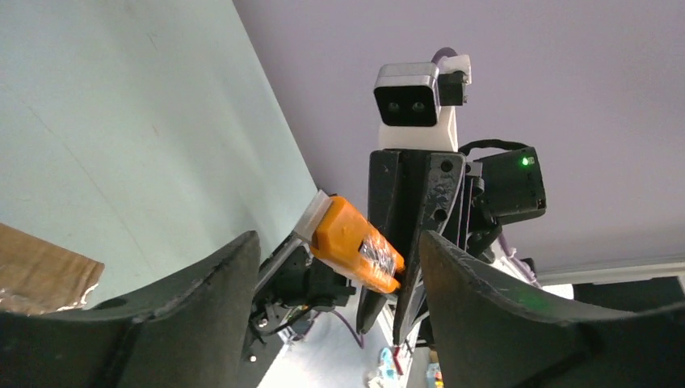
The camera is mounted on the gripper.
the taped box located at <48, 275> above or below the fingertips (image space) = below
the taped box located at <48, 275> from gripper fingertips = 19 cm
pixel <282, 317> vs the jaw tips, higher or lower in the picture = lower
